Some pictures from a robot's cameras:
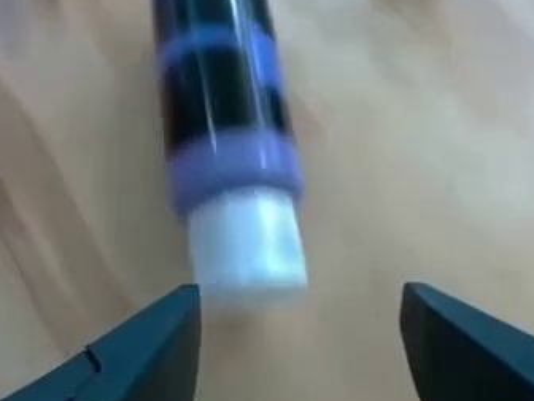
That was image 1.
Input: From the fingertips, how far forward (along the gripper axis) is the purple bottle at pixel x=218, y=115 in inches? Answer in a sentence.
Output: Along the gripper's pointing direction, the purple bottle at pixel x=218, y=115 lies ahead of the fingertips by 0.9 inches.
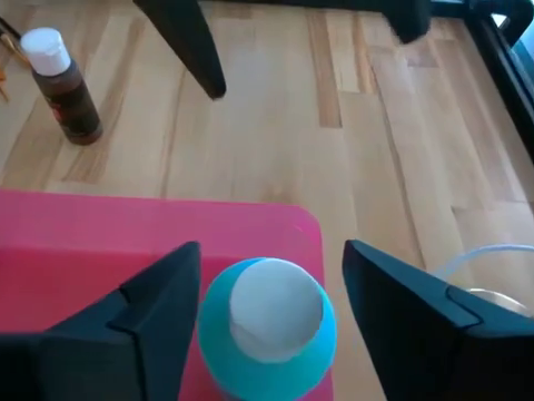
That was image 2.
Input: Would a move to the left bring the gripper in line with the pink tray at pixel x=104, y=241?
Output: yes
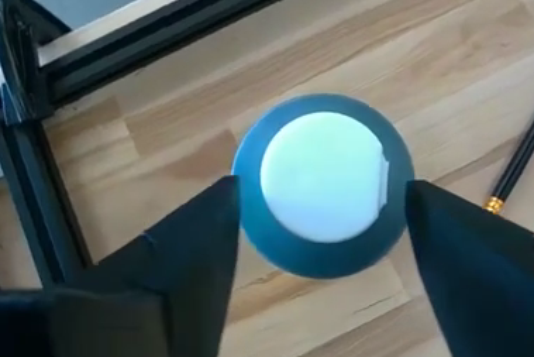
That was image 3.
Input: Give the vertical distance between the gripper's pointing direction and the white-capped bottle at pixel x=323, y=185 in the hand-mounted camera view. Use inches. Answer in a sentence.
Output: The gripper's vertical error to the white-capped bottle at pixel x=323, y=185, expressed in its own frame, is 0.3 inches up.
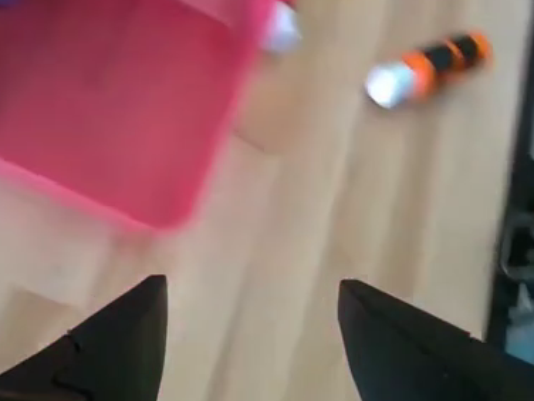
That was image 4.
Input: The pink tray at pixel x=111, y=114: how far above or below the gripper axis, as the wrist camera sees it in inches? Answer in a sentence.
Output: The up/down offset of the pink tray at pixel x=111, y=114 from the tool axis, in the end effector's frame, is 0.6 inches up.
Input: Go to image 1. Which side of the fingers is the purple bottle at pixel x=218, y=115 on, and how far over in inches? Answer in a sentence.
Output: To be in line with the purple bottle at pixel x=218, y=115, the fingertips should slide 0.8 inches to the left.
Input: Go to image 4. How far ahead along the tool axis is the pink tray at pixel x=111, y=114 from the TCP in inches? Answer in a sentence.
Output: For the fingertips to be even with the pink tray at pixel x=111, y=114, the arm must advance 8.0 inches.
